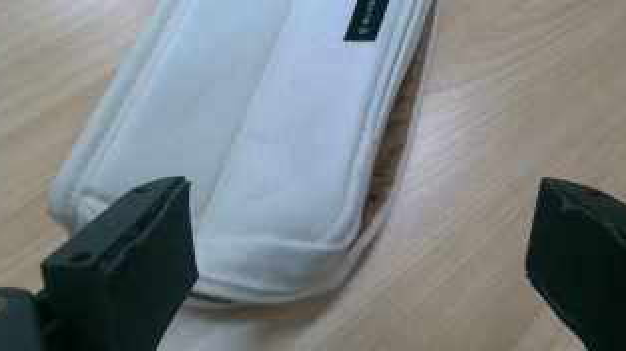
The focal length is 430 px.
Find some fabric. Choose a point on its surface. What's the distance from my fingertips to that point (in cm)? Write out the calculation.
Where the fingertips would meet: at (373, 215), depth ≈ 11.2 cm
Fabric: at (246, 106), depth ≈ 18.9 cm
Forward = object depth - fingertip depth = 18.9 - 11.2 = 7.7 cm
Right of the fingertips ≈ -4.9 cm
Down from the fingertips ≈ -4.6 cm
Straight-line distance = sqrt(forward^2 + right^2 + down^2) = sqrt(7.7^2 + (-4.9)^2 + (-4.6)^2) = 10.2 cm
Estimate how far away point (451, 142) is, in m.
0.198
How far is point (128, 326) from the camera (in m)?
0.075
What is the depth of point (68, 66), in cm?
19.9
